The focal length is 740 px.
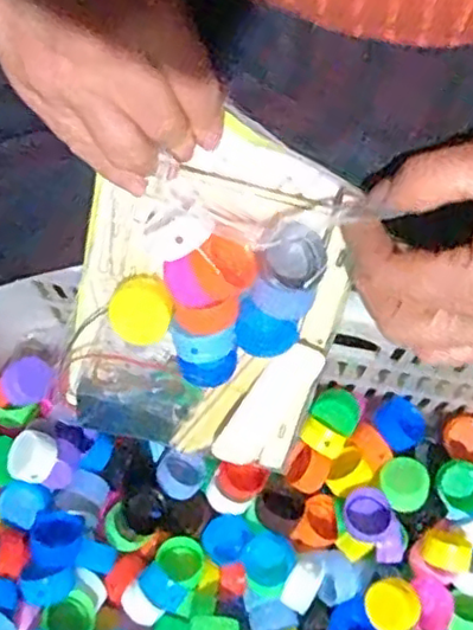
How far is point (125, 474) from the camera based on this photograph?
51.3cm

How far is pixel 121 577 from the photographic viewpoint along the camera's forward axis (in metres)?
0.491

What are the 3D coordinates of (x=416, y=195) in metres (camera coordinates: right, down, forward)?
(0.071, -0.047, 0.293)

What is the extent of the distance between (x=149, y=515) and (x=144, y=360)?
0.510 ft

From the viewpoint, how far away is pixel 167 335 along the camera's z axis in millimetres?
386

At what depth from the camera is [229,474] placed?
1.637ft

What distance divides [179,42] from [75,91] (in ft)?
0.144

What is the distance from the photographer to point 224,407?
425 mm

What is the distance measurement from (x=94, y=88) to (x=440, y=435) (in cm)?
35.7

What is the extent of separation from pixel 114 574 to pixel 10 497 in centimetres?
8.5

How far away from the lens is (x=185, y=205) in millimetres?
362

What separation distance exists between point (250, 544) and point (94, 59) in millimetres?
351

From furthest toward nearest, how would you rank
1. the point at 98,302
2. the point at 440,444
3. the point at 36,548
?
the point at 440,444, the point at 36,548, the point at 98,302

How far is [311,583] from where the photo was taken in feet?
1.639

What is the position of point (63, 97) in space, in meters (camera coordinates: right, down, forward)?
(-0.067, -0.084, 0.279)

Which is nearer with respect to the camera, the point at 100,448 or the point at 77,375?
the point at 77,375

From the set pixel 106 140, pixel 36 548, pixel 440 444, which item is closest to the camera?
pixel 106 140

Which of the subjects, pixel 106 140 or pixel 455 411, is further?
pixel 455 411

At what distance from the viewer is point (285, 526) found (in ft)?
1.659

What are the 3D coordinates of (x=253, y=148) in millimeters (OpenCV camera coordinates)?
(8, -79, 348)

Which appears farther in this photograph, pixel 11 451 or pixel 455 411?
pixel 455 411

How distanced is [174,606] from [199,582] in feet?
0.072

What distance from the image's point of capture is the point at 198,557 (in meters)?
0.497
